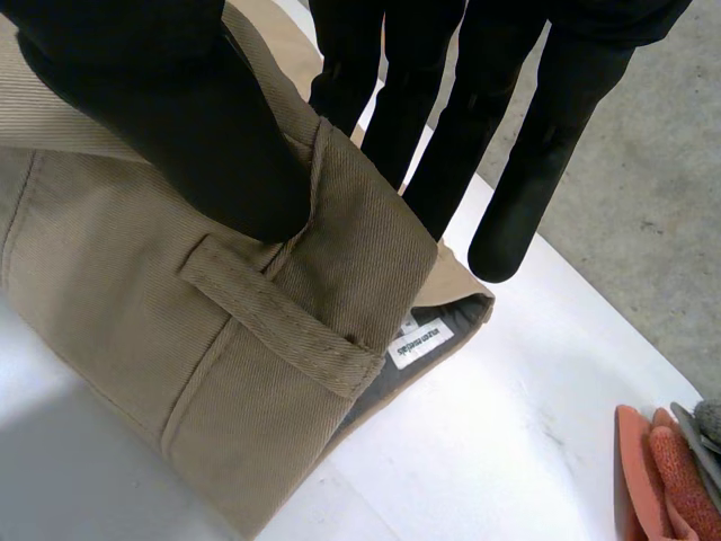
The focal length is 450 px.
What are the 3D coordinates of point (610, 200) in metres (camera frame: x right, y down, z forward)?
(0.340, -0.089, 0.591)

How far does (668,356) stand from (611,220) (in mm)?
210

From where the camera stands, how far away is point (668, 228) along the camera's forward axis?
568 millimetres

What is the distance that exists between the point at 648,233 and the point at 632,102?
0.559 ft

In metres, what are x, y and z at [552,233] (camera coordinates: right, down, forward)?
(0.285, -0.048, 0.644)

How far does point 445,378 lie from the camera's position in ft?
0.958

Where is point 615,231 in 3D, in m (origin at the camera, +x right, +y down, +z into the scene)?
(0.353, -0.048, 0.601)

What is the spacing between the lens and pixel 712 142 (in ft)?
1.688

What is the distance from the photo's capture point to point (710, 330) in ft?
1.907

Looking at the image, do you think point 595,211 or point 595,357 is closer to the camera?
point 595,357

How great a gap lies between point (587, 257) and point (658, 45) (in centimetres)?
27.2

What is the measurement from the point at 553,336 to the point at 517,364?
9.6 centimetres

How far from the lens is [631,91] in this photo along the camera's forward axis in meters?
0.539

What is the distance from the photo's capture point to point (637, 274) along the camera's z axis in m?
0.604

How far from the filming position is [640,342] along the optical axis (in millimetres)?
595

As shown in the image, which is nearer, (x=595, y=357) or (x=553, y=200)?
(x=595, y=357)

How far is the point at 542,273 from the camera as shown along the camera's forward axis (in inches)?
21.05

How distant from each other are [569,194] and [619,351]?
8.80 inches

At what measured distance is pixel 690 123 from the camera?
52.0 cm

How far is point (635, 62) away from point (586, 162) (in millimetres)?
126
